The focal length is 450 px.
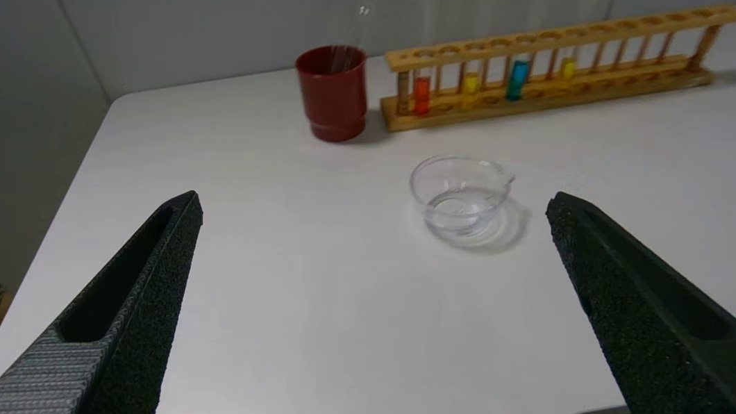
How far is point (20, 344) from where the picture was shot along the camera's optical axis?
35.4 centimetres

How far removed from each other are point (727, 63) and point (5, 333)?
86.9 cm

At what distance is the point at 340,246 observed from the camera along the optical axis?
0.416m

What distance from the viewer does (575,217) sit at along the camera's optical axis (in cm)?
11.2

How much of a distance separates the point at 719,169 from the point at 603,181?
0.113 m

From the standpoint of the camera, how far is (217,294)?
38.2 centimetres

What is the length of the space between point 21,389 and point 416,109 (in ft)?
1.699

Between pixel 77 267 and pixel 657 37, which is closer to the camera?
pixel 77 267

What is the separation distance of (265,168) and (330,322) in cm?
22.1

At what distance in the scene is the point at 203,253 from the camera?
1.376 ft

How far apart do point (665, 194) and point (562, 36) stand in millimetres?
201

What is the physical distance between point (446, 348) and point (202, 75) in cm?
57.5

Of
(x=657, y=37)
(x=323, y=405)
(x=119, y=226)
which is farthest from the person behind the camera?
(x=657, y=37)

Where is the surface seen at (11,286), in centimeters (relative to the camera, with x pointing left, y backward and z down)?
(80.9, -95.3, 18.0)

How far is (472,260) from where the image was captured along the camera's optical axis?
396 mm

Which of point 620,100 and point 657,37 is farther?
point 657,37

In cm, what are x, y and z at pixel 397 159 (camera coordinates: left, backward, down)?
(-3.2, -50.6, -5.3)

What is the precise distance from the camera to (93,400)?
2.52 inches

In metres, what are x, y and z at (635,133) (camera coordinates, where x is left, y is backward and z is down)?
(-0.295, -0.515, -0.082)

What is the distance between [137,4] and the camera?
610 mm

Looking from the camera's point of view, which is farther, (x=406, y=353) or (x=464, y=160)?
(x=464, y=160)

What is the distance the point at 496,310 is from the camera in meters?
0.356

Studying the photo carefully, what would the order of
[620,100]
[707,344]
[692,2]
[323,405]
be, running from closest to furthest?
[707,344] < [323,405] < [620,100] < [692,2]
